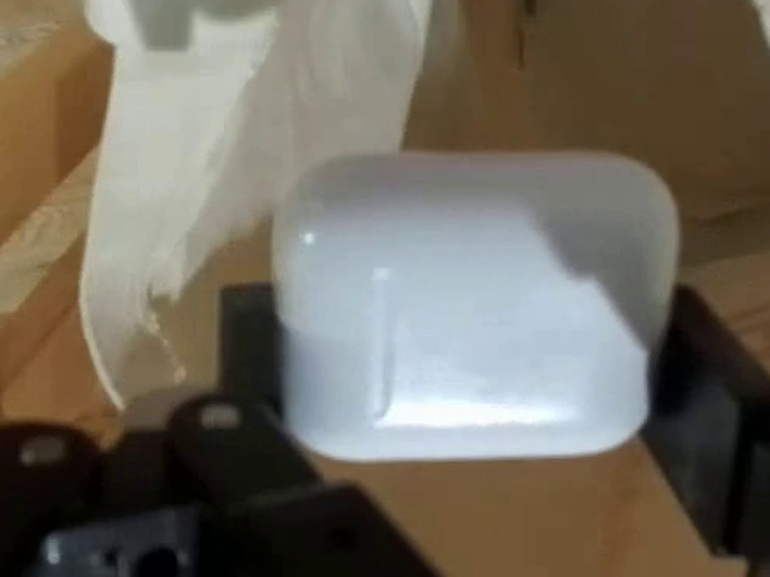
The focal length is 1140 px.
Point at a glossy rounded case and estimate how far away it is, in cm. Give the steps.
Position in the image: (473, 290)
Edge pixels: (274, 309), (674, 305)
Size in pixels = √((674 − 274)² + (309 − 305)²) = 400 px
True size ≈ 5.4 cm
Distance = focal length × true size ÷ size in pixels = 1140 × 5.4 ÷ 400 = 15.4 cm
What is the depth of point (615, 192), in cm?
14.9
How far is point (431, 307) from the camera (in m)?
0.150
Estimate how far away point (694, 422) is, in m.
0.151
